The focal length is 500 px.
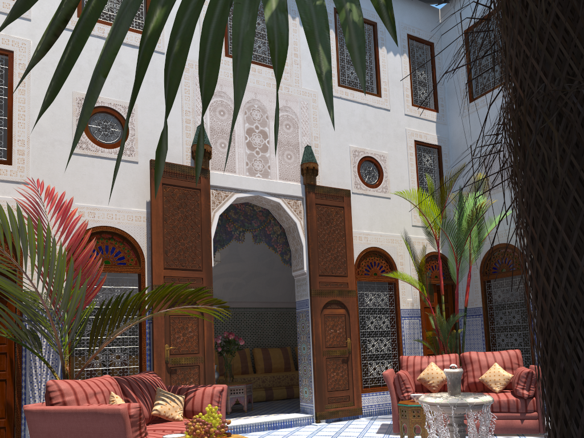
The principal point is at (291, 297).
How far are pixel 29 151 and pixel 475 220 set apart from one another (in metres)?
4.05

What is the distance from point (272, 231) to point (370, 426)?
2287 millimetres

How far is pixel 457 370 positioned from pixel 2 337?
340 cm

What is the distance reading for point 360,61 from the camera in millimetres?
1514

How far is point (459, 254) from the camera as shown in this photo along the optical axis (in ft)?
16.4

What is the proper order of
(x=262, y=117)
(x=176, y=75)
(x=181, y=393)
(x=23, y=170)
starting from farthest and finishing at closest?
(x=262, y=117) > (x=23, y=170) > (x=181, y=393) > (x=176, y=75)

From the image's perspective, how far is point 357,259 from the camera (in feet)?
18.5

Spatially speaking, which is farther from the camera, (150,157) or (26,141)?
(150,157)

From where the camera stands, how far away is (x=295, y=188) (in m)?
5.30

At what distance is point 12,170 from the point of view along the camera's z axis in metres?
4.02

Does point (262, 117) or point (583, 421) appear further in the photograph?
point (262, 117)

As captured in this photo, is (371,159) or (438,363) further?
(371,159)

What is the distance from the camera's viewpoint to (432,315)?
16.7ft

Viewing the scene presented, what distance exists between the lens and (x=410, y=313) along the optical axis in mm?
5927

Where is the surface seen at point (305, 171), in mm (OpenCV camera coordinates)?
(143, -1341, 5316)

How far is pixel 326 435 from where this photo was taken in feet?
14.6

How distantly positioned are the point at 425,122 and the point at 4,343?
17.6 feet

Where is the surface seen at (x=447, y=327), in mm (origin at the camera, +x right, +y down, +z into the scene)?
(1584, 302, 5074)

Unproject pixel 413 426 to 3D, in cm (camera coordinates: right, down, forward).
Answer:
(95, 100, 389)

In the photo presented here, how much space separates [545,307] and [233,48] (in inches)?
50.7

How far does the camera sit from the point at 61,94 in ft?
14.0

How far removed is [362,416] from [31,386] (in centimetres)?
324

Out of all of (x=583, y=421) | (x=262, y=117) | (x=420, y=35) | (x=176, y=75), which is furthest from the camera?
(x=420, y=35)
